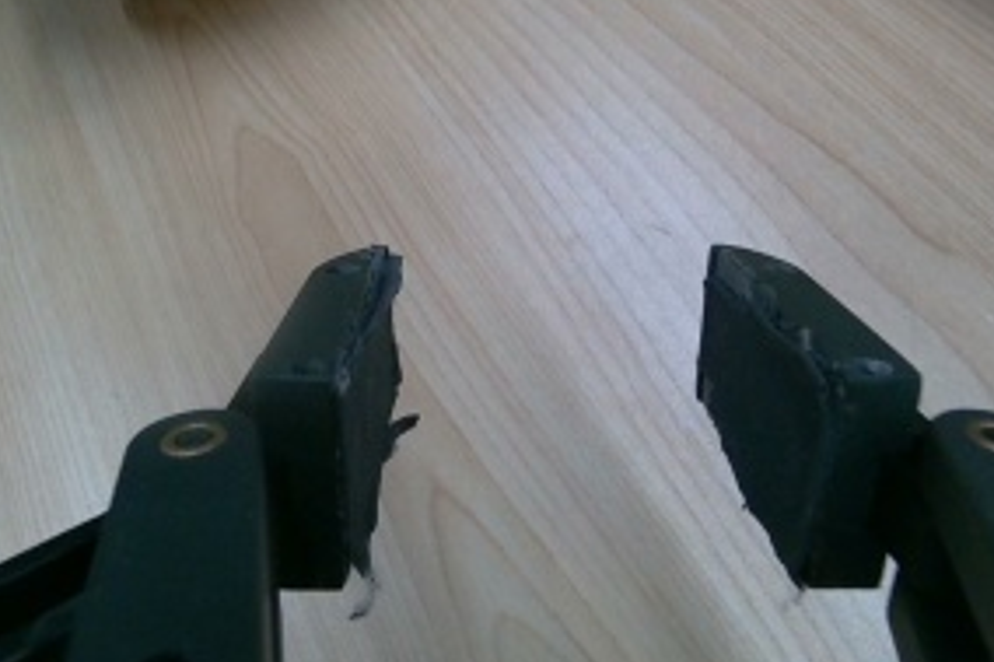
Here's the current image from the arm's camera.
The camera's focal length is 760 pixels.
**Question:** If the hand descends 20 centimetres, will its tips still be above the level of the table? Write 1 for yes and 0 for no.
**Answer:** 0

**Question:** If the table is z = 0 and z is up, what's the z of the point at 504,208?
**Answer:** 0.0 centimetres

